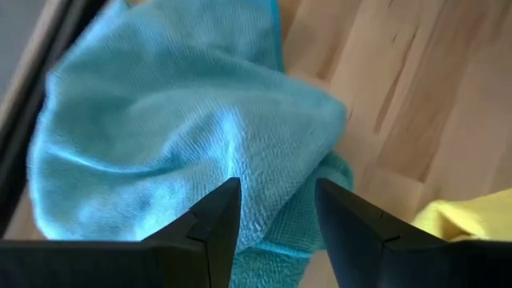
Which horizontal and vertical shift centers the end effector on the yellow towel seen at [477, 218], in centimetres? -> 10.3 cm right, 2.5 cm down
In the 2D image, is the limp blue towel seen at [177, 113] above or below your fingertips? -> above
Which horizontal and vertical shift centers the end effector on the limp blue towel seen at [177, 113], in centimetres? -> 5.7 cm left, 2.3 cm up
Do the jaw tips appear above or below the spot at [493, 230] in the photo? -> above
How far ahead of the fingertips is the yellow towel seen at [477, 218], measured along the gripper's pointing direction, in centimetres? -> approximately 1.6 cm
